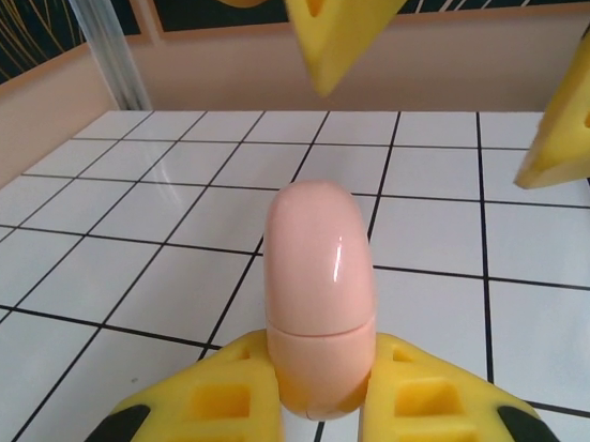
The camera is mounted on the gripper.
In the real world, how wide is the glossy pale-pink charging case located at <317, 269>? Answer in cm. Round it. 2 centimetres.
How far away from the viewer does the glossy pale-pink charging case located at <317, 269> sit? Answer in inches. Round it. 3 inches.
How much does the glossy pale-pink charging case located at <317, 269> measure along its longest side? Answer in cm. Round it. 4 centimetres.
